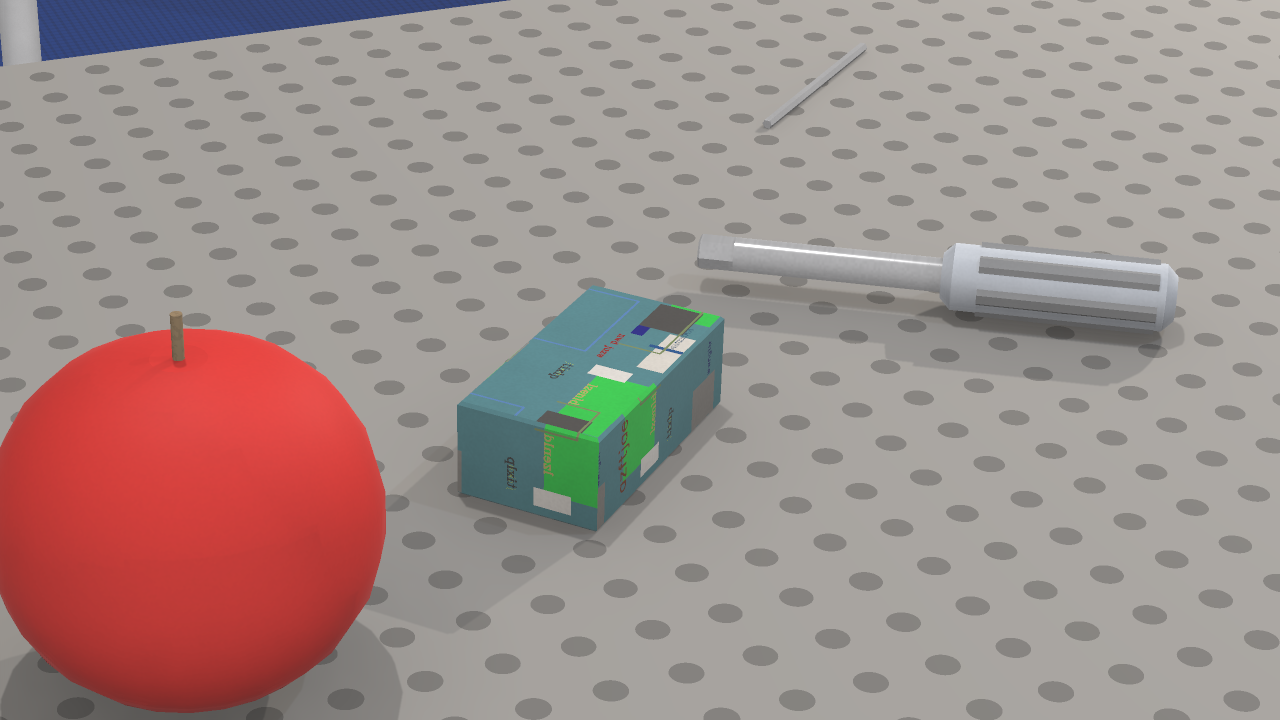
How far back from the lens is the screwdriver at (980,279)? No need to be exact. approximately 73 centimetres
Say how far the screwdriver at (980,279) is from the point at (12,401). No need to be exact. approximately 26 centimetres
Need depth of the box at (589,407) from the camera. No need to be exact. approximately 64 centimetres
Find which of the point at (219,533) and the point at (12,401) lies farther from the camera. the point at (12,401)
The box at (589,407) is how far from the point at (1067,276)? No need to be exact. approximately 16 centimetres
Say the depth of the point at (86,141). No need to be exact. approximately 83 centimetres
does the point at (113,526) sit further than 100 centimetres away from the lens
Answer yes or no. no
